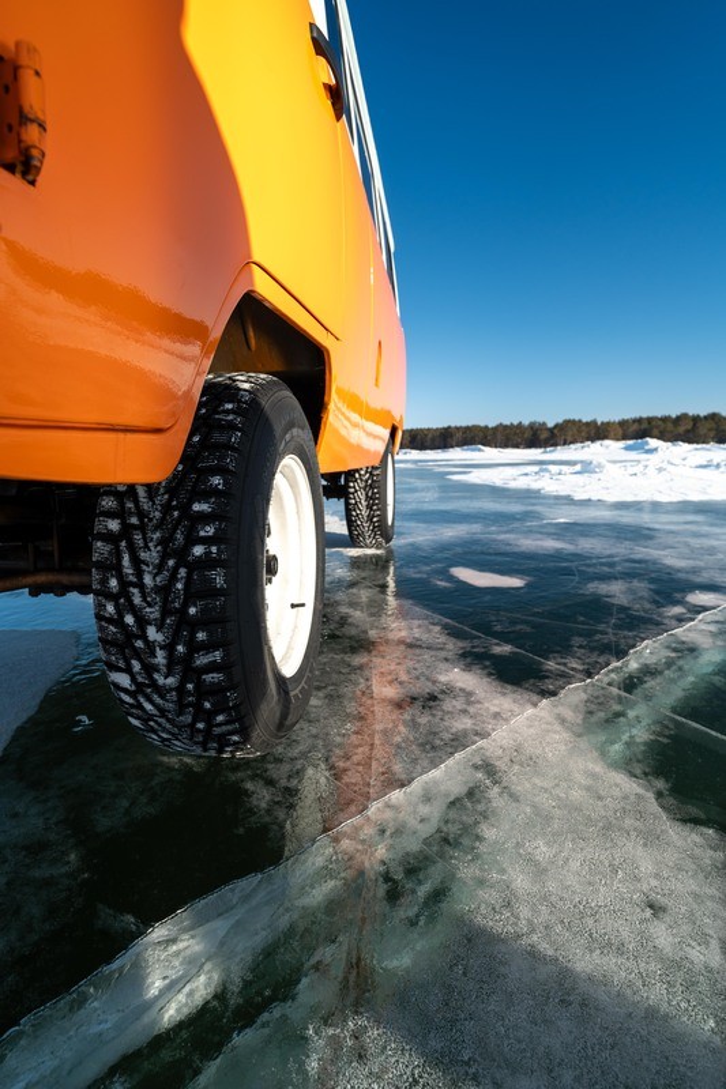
Along whichever side is longest, how long is the white wheel rim at (289,565)?
A. 14cm
B. 8cm
C. 48cm
D. 26cm
C.
